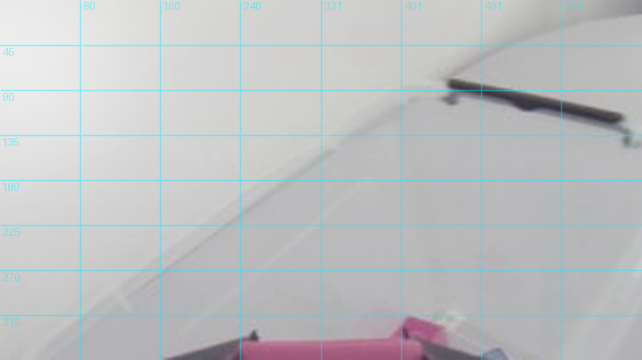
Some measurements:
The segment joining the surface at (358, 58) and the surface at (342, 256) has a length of 356 millimetres.
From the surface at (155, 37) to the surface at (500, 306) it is 370 millimetres.
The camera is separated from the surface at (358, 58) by 623 millimetres.
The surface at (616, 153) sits 240 millimetres from the camera.
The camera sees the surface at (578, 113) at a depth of 245 millimetres.
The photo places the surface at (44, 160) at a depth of 431 millimetres.
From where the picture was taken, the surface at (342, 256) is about 323 millimetres away.
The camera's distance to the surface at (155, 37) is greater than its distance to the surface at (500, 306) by 85 millimetres.
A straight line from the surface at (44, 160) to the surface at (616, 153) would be 433 millimetres long.
